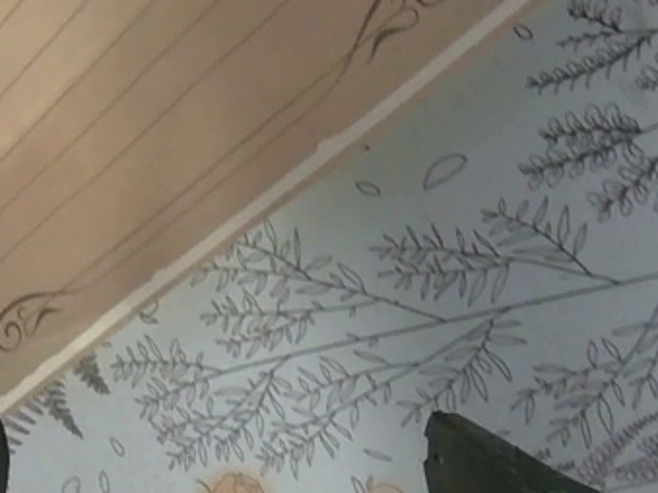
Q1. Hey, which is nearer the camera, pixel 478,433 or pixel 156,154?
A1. Looks like pixel 478,433.

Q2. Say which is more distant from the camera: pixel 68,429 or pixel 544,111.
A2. Pixel 68,429, it's more distant.

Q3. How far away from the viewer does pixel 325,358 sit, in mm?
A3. Roughly 223 mm from the viewpoint.

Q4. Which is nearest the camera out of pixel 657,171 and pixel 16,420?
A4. The closer one is pixel 657,171.

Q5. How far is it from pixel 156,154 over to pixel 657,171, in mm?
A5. roughly 113 mm

